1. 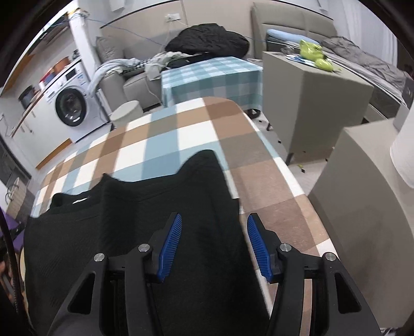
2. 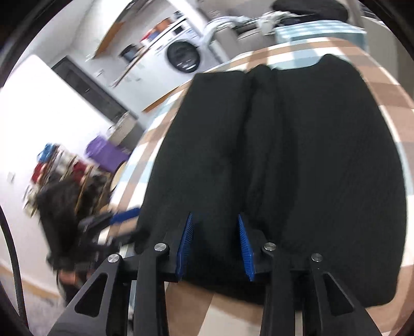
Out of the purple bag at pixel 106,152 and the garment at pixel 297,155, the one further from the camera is the purple bag.
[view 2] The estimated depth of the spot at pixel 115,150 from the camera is 139.2 cm.
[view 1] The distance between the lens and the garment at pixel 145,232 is 15.4 cm.
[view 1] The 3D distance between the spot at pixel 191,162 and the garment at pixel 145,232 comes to 10.4 cm.
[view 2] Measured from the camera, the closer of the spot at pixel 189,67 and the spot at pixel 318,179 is the spot at pixel 318,179.
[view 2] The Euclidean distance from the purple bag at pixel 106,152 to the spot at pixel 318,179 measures 169.7 cm.
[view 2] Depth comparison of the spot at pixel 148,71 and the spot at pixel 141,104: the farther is the spot at pixel 141,104.
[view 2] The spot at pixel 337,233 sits 8.4 cm from the camera.
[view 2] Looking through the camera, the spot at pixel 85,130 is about 143.4 cm away.
